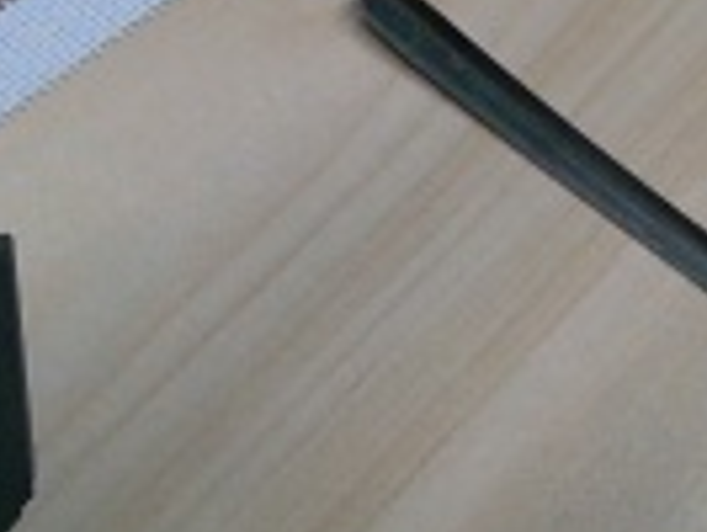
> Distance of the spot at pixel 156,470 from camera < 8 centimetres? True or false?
False.
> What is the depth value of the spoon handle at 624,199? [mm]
168 millimetres.
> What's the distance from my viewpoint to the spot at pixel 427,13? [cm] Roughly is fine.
18 centimetres.
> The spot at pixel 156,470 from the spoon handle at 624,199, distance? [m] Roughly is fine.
0.08 metres.
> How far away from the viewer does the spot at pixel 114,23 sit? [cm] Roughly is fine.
17 centimetres.
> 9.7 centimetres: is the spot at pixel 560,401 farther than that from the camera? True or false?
True.
